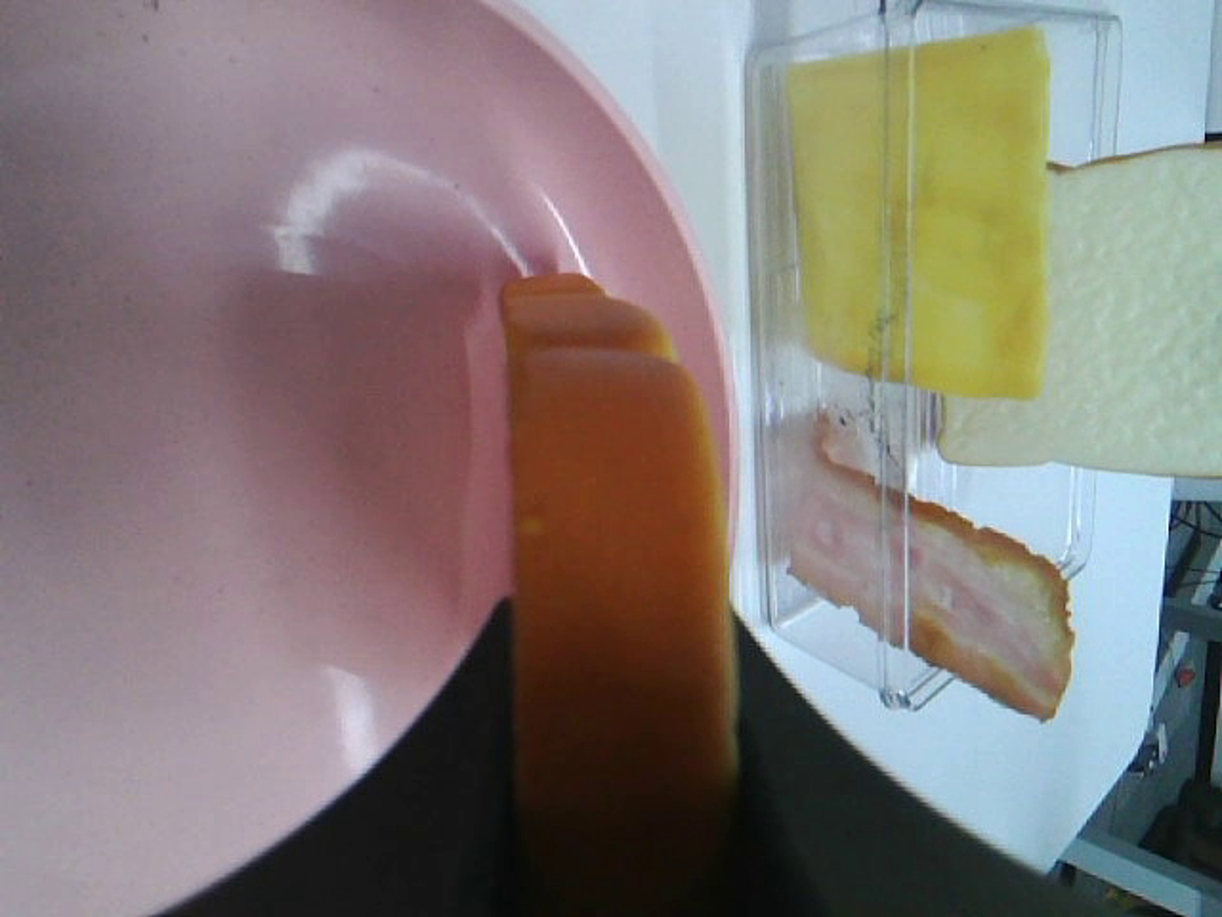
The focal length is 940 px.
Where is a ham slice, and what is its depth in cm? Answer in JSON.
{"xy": [986, 619], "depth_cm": 23.4}
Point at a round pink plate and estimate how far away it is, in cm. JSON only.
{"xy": [273, 205], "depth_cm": 16.8}
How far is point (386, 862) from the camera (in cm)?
6.5
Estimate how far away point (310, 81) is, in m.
0.164
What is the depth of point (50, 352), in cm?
14.7
